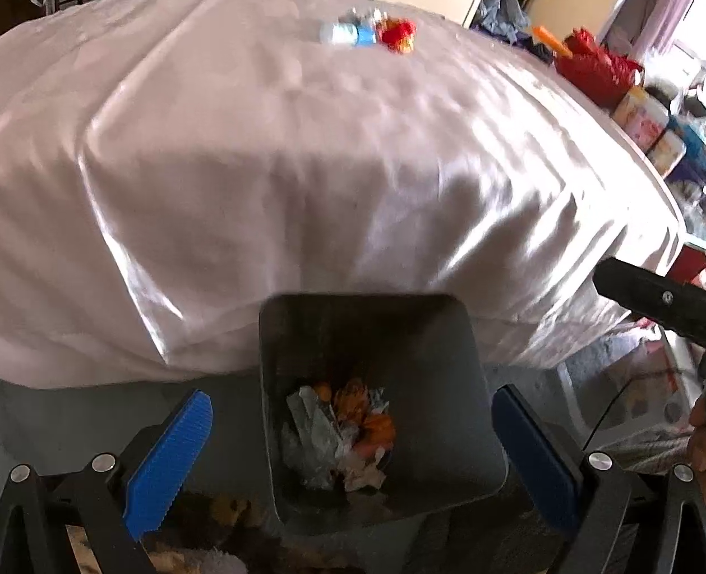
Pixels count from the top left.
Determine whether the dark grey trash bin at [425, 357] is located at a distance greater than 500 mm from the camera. nope
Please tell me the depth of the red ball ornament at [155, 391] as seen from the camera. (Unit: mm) no red ball ornament in view
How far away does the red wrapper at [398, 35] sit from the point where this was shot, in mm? ~272 mm
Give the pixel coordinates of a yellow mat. yellow mat not visible
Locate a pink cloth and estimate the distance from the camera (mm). [296, 155], 158 mm
